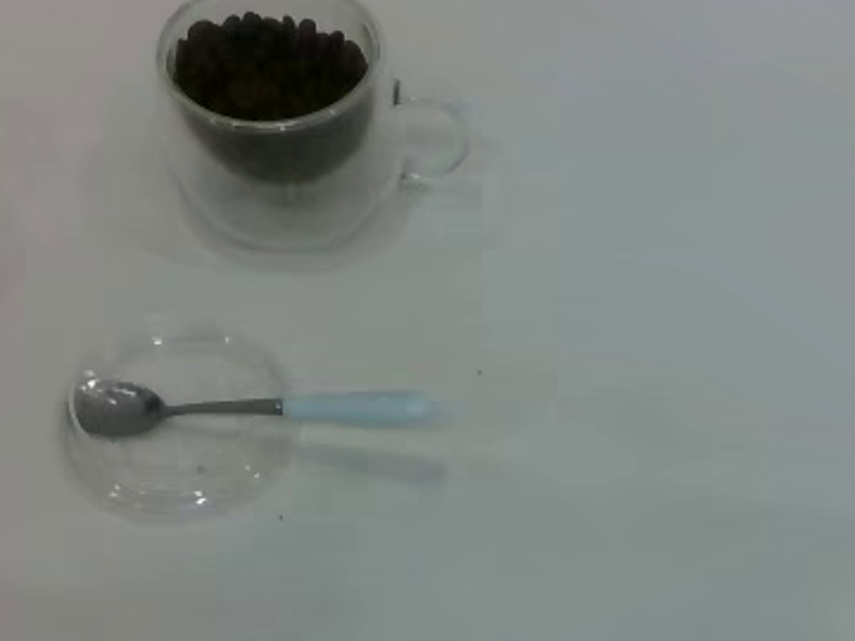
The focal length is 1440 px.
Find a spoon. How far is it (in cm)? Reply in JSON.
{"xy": [112, 409], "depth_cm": 55.7}
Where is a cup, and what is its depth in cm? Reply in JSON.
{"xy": [281, 183], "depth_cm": 58.6}
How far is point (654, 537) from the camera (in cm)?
54.3
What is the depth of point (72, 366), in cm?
57.6
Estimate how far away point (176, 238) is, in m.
0.612
